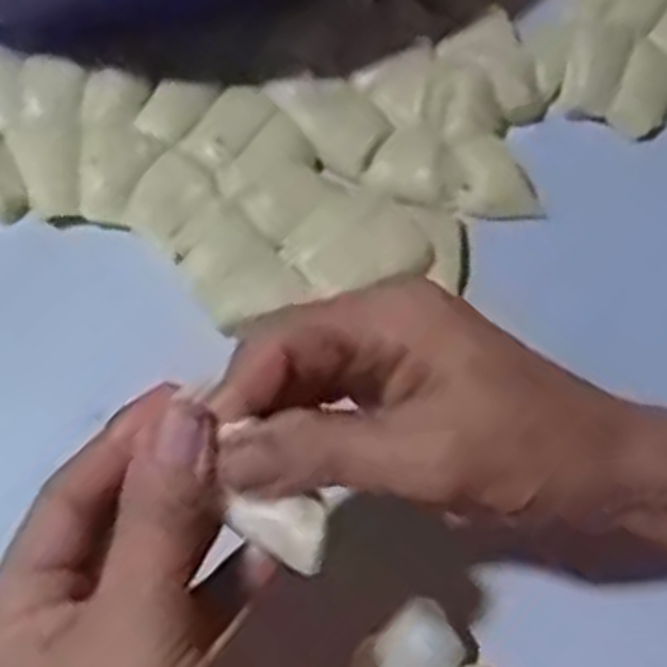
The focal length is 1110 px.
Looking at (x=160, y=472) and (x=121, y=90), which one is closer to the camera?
(x=160, y=472)

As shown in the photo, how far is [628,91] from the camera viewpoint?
565 mm

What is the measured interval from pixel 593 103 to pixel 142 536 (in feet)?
1.184

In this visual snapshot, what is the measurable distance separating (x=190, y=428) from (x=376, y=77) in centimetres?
29.1

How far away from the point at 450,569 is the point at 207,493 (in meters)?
0.185

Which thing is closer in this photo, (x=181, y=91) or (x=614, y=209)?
(x=181, y=91)

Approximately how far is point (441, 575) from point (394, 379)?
0.548ft

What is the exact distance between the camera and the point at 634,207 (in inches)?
24.98

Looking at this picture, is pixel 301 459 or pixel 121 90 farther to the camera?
pixel 121 90

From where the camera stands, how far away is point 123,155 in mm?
505

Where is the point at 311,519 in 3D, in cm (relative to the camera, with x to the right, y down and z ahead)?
(-0.7, 5.3, 32.7)

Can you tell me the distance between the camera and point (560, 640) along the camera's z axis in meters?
0.460

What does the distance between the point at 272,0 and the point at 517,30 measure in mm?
132

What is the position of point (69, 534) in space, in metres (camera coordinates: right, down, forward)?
(-0.074, 0.056, 0.312)

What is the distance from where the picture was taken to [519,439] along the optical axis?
32.1 centimetres

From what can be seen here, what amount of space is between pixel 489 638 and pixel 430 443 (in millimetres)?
174

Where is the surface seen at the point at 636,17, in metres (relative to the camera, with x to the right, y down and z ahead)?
(0.157, -0.164, 0.576)

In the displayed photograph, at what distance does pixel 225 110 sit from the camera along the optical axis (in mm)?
527

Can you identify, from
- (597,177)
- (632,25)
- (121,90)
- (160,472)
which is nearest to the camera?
(160,472)

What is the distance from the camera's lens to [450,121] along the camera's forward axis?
1.763 feet

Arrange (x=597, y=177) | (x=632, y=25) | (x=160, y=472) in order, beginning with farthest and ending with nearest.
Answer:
1. (x=597, y=177)
2. (x=632, y=25)
3. (x=160, y=472)

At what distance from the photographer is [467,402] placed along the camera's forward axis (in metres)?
0.320

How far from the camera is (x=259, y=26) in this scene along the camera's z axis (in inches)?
21.48
